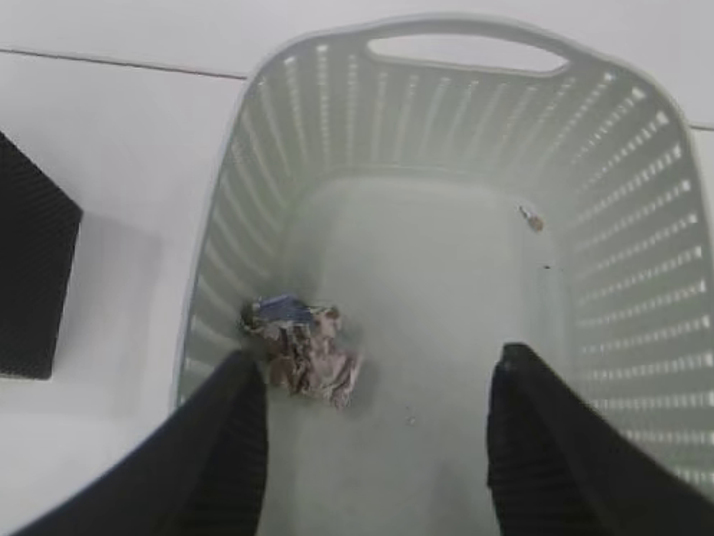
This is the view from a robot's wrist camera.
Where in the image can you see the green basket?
column 637, row 318

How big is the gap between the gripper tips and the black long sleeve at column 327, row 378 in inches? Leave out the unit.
Black long sleeve not found.

